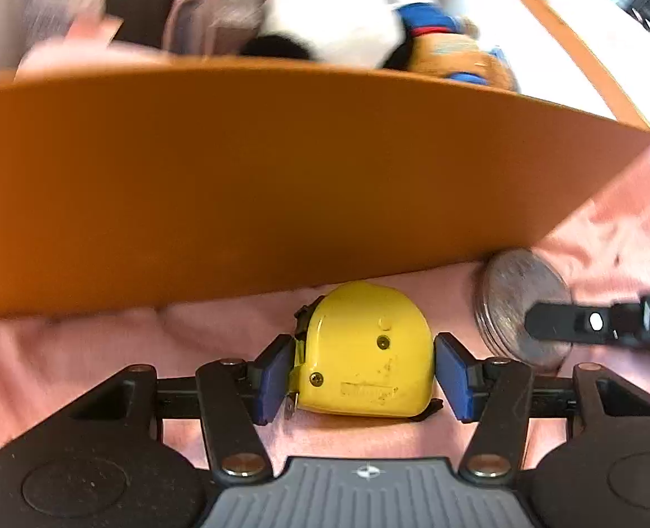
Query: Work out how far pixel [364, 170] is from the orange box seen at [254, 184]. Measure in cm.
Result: 3 centimeters
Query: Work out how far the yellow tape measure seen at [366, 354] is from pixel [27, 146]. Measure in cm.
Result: 12 centimeters
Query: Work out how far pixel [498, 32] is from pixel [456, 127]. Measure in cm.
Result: 19 centimeters
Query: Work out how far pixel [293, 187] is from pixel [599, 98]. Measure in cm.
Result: 18 centimeters
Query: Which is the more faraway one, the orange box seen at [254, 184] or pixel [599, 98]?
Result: Pixel [599, 98]
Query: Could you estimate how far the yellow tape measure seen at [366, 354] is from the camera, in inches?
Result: 5 inches
